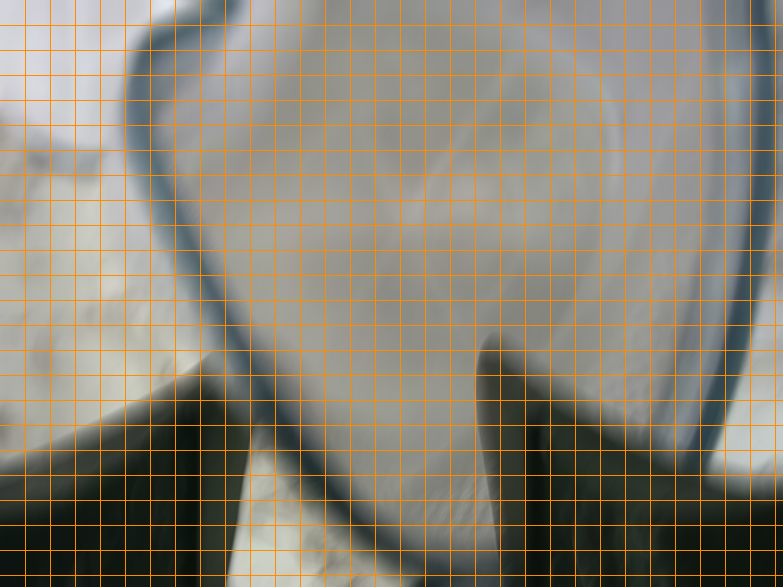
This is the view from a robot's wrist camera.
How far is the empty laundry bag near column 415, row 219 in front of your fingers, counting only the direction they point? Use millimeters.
91 mm
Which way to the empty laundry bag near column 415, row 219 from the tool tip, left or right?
right
